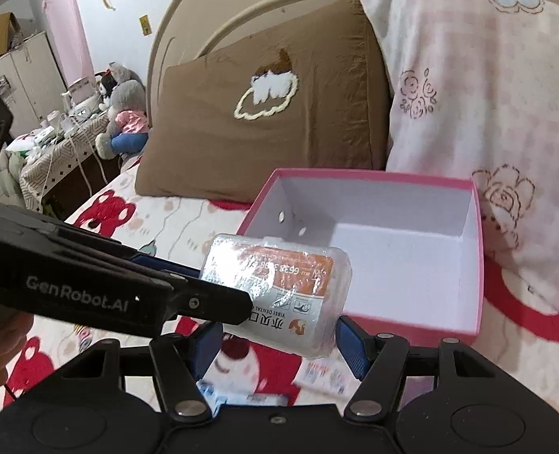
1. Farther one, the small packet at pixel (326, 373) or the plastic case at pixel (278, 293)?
The farther one is the small packet.
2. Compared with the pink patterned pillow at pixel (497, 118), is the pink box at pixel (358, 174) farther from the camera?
Yes
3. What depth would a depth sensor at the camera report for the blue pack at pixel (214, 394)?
It's about 0.307m away.
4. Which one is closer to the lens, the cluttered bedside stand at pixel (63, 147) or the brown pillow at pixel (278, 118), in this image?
The brown pillow is nearer.
